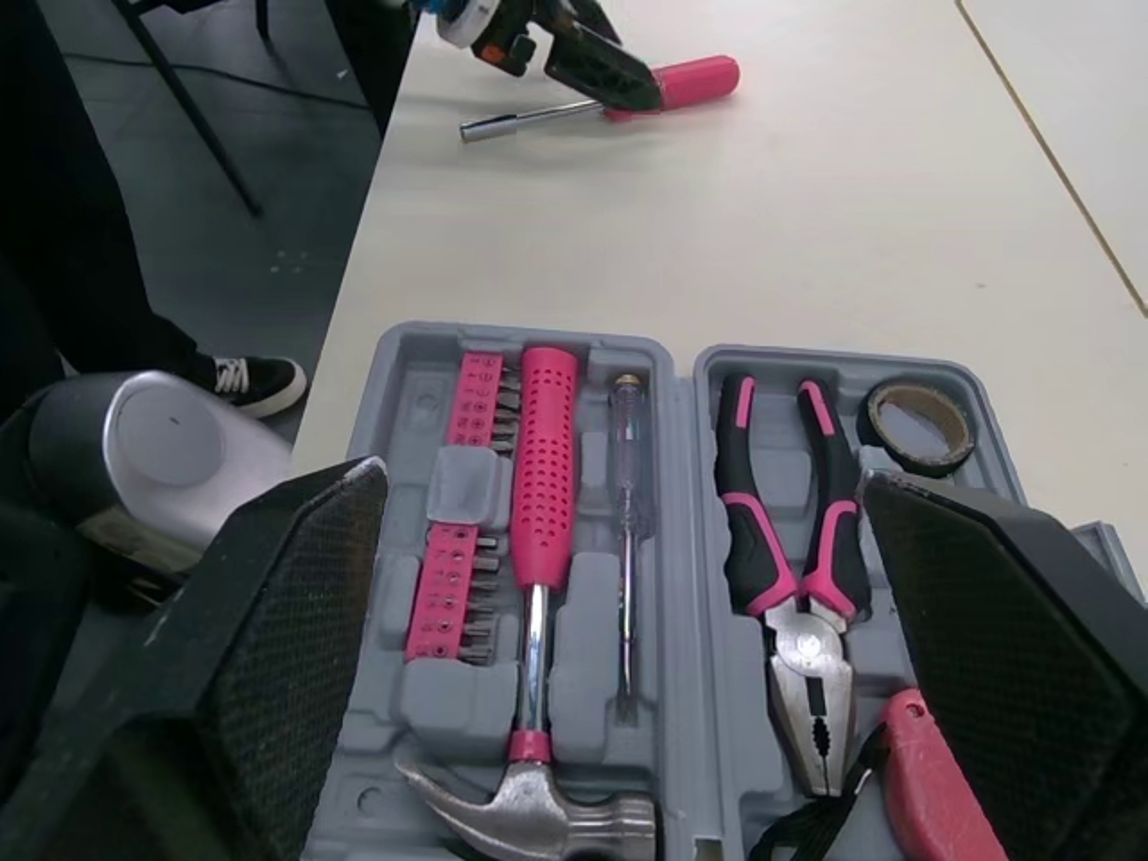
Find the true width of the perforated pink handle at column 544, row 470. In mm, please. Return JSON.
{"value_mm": 21}

